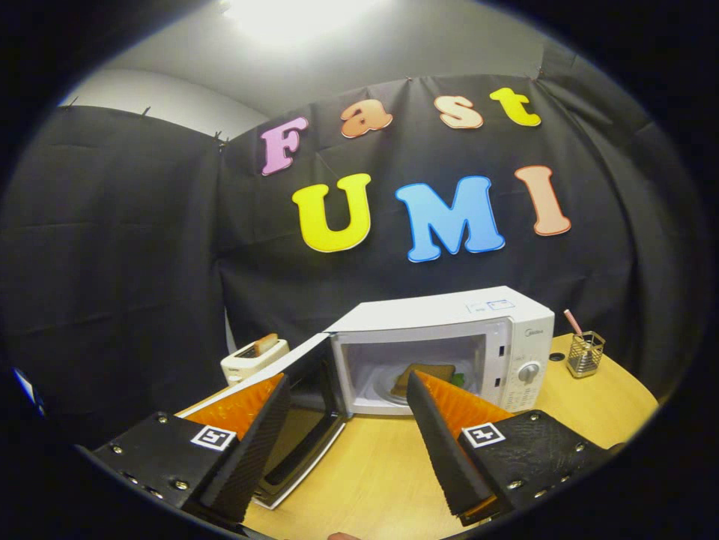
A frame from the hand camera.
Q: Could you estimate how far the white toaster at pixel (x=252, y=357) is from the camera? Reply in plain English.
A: It's about 52.5 centimeters away.
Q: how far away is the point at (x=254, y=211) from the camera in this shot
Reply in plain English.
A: Depth: 97.7 centimeters.
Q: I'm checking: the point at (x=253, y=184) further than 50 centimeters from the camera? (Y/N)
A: Y.
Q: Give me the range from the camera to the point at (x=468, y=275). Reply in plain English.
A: Close to 73.9 centimeters.
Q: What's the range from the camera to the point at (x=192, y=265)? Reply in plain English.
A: Looks like 87.7 centimeters.
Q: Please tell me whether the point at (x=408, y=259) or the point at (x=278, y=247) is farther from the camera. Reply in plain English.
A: That's the point at (x=278, y=247).
